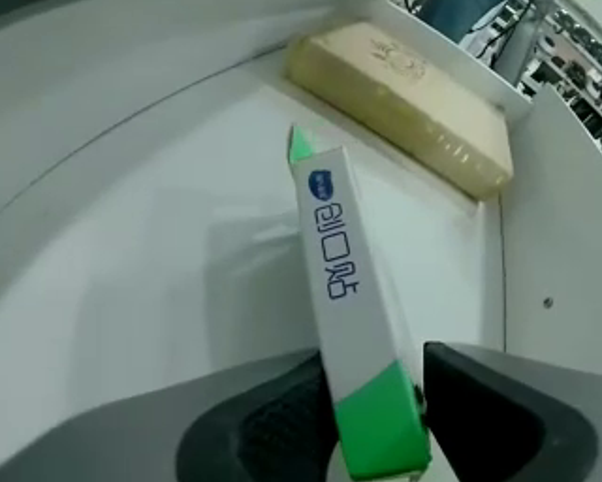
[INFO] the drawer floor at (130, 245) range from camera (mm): 137
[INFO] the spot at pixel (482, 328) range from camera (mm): 161
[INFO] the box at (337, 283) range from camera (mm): 91
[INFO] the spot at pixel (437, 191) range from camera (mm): 218
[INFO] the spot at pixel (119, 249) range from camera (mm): 134
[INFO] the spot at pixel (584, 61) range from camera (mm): 2028
